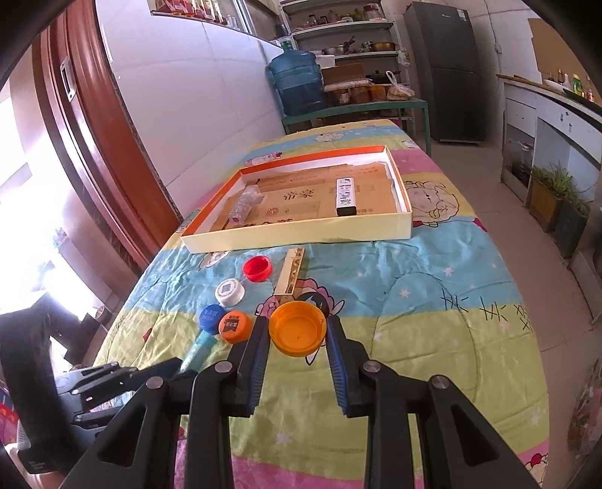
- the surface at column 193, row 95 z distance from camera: 45.3 centimeters.
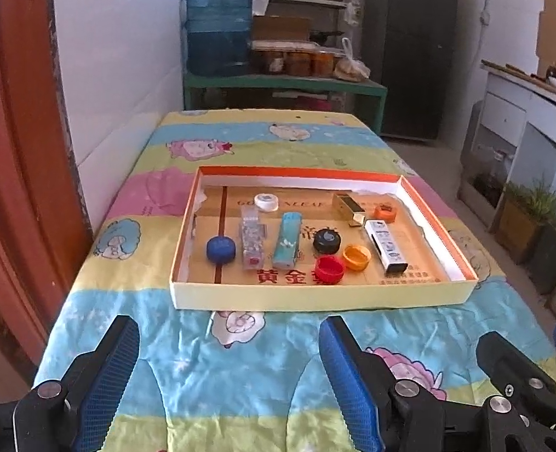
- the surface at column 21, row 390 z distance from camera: 47.2 centimeters.
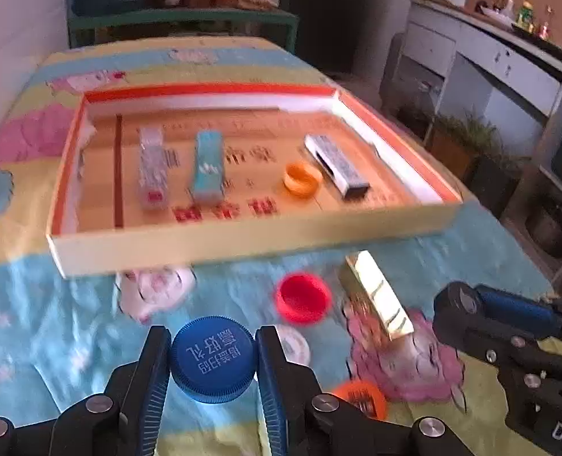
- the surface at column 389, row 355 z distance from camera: 18.6 centimeters.
